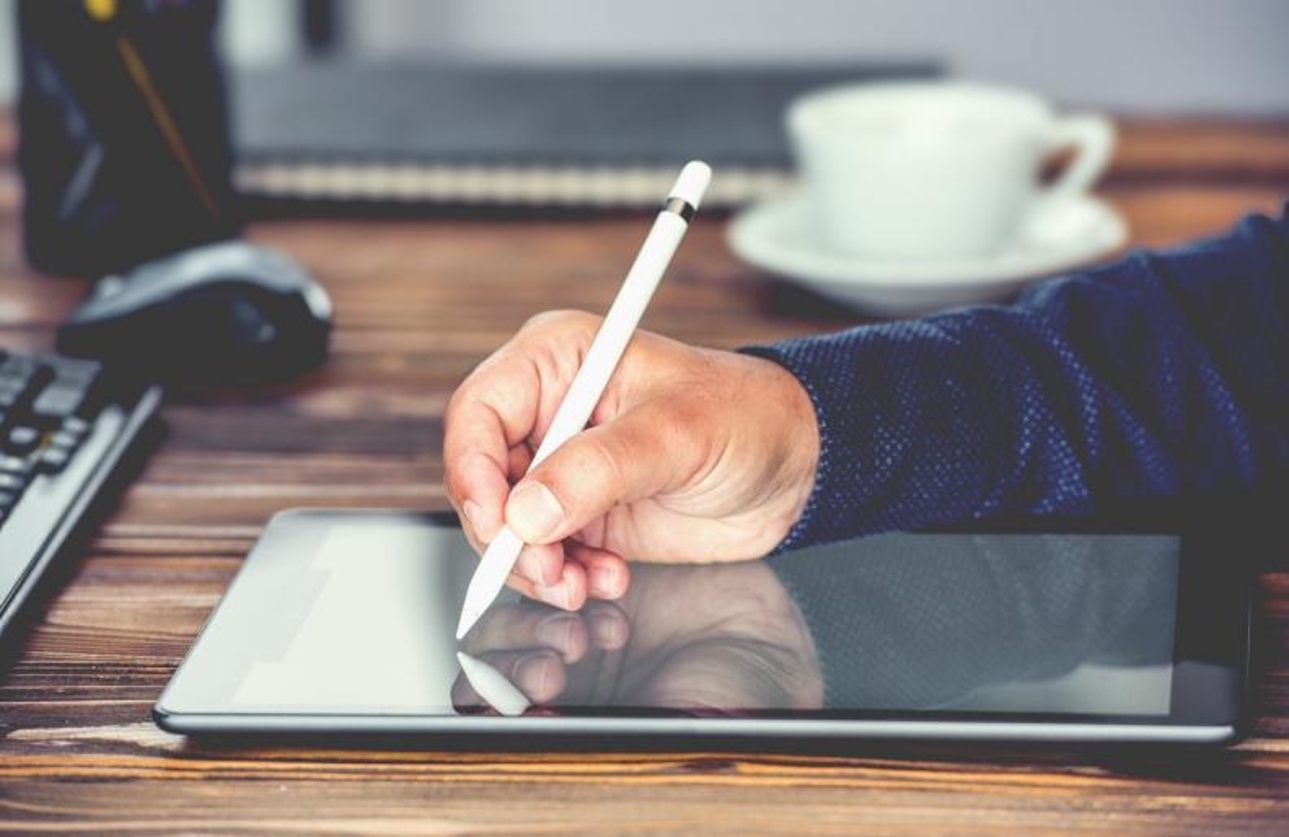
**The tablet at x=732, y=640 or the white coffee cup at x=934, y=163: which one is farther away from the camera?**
the white coffee cup

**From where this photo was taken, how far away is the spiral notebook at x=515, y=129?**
102.7 cm

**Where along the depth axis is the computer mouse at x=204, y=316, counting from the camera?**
83.2 cm

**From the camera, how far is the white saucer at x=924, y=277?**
85.8 cm

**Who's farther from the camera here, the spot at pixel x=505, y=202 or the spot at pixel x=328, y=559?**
the spot at pixel x=505, y=202

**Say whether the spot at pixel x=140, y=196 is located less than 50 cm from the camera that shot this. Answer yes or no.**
no

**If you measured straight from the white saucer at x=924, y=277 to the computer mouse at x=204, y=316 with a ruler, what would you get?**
24.5 cm

